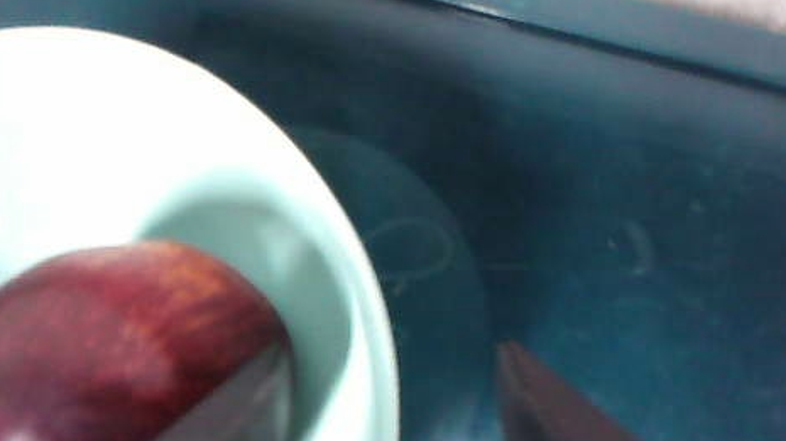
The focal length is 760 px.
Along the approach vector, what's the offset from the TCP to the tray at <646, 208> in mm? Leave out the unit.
36
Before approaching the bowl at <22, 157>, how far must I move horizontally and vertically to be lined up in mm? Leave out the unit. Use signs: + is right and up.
-71, +24
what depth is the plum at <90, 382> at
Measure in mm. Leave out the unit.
112
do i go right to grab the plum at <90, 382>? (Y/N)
N
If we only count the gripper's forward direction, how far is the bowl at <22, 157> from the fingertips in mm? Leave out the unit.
35
